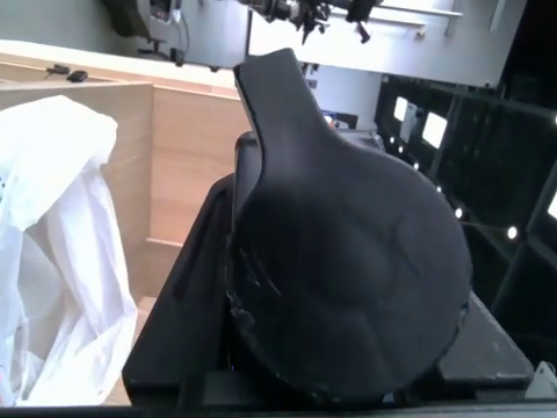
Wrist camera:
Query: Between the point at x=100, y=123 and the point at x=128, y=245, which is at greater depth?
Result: the point at x=128, y=245
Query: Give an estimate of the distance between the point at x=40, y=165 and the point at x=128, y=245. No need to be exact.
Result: About 441 mm apart.
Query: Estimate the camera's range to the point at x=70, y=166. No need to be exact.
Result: Close to 315 mm.
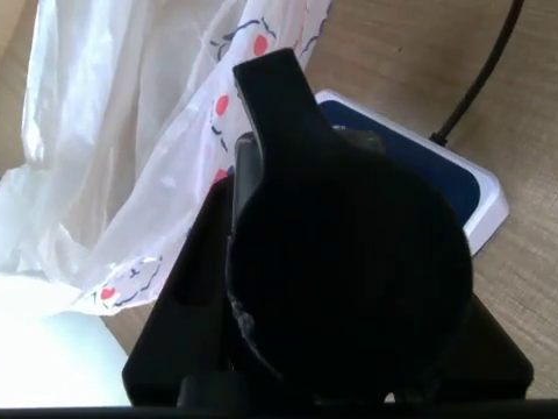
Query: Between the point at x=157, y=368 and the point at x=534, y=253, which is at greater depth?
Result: the point at x=534, y=253
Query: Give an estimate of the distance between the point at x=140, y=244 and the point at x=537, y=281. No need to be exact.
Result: About 200 mm apart.
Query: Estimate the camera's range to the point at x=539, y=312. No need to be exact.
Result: Close to 171 mm.
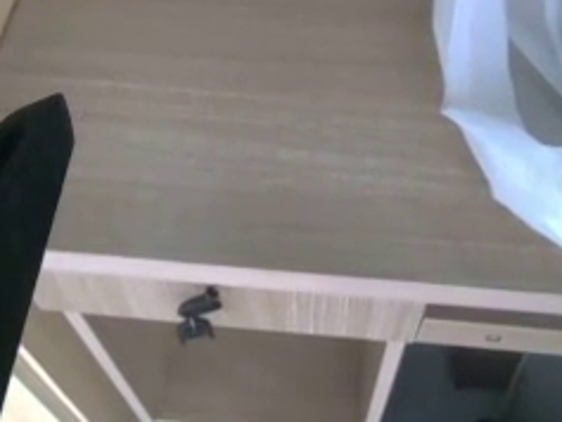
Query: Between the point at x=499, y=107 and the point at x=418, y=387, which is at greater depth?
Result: the point at x=418, y=387
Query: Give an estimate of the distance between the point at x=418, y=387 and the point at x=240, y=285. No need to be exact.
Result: About 708 mm apart.
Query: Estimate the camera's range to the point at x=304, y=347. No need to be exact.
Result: Close to 1065 mm.
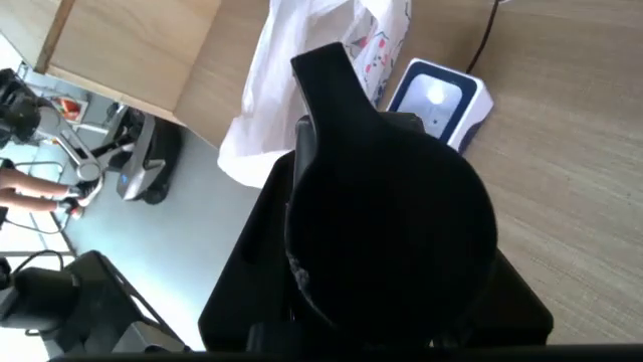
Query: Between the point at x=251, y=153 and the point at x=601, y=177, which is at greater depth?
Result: the point at x=251, y=153
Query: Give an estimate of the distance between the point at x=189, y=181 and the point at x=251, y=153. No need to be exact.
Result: About 1469 mm apart.
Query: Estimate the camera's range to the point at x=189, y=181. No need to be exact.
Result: Close to 1849 mm.
